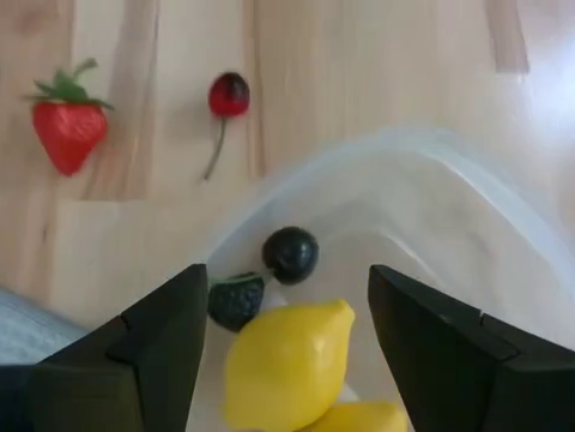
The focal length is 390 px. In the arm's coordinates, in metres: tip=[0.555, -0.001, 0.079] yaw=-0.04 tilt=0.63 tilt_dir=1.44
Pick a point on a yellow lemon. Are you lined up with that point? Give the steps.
Yellow lemon: pixel (288, 366)
Spot straight below the gripper: (273, 297)
Gap right in the picture ~ 0.001 m
Gap up in the picture ~ -0.026 m
Picture right, in the arm's axes = (cos(yaw), sin(yaw)) = (cos(-0.04), sin(-0.04)) = (0.999, -0.040)
Picture up, in the arm's axes = (-sin(yaw), cos(yaw)) = (0.040, 0.999)
Move = gap right * picture right + gap up * picture up = 0.001 * (0.999, -0.040) + (-0.026) * (0.040, 0.999) = (0.000, -0.026) m
Target = tip + move = (0.555, -0.001) + (0.000, -0.026) = (0.555, -0.027) m
Length of the move = sqrt(0.000**2 + (-0.026)**2) = 0.026 m
Lined up (within 0.02 m)? 0.026 >= 0.02, so no
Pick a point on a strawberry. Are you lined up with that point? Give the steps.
Strawberry: pixel (68, 123)
Spot straight below the gripper: (273, 297)
Gap right in the picture ~ -0.092 m
Gap up in the picture ~ 0.071 m
Picture right, in the arm's axes = (cos(yaw), sin(yaw)) = (cos(-0.04), sin(-0.04)) = (0.999, -0.040)
Picture up, in the arm's axes = (-sin(yaw), cos(yaw)) = (0.040, 0.999)
Move = gap right * picture right + gap up * picture up = -0.092 * (0.999, -0.040) + 0.071 * (0.040, 0.999) = (-0.089, 0.075) m
Target = tip + move = (0.555, -0.001) + (-0.089, 0.075) = (0.466, 0.074) m
Length of the move = sqrt((-0.089)**2 + 0.075**2) = 0.116 m
Lined up (within 0.02 m)? 0.116 >= 0.02, so no
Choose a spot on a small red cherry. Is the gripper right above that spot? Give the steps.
Small red cherry: pixel (228, 94)
Spot straight below the gripper: (273, 297)
Gap right in the picture ~ -0.024 m
Gap up in the picture ~ 0.095 m
Picture right, in the arm's axes = (cos(yaw), sin(yaw)) = (cos(-0.04), sin(-0.04)) = (0.999, -0.040)
Picture up, in the arm's axes = (-sin(yaw), cos(yaw)) = (0.040, 0.999)
Move = gap right * picture right + gap up * picture up = -0.024 * (0.999, -0.040) + 0.095 * (0.040, 0.999) = (-0.020, 0.096) m
Target = tip + move = (0.555, -0.001) + (-0.020, 0.096) = (0.535, 0.095) m
Length of the move = sqrt((-0.020)**2 + 0.096**2) = 0.098 m
Lined up (within 0.02 m)? 0.098 >= 0.02, so no
